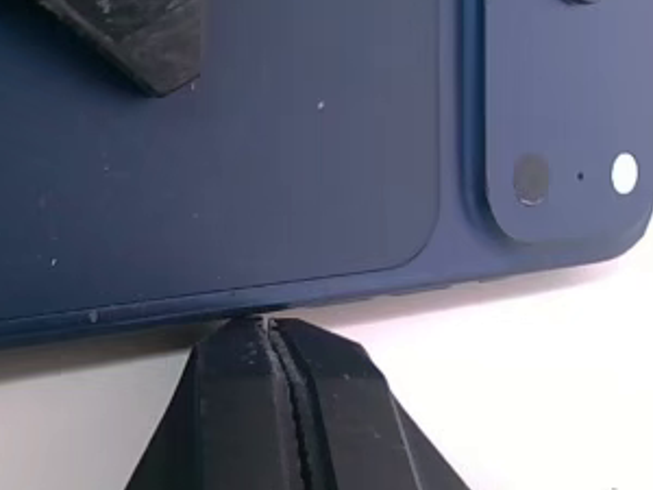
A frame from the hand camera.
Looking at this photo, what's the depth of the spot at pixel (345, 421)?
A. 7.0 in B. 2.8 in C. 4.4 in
B
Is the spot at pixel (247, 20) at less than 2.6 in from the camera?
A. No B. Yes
A
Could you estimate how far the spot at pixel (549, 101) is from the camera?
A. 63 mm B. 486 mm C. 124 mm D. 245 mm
C
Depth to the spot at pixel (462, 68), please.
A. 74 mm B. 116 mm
B
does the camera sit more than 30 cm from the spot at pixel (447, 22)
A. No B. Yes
A
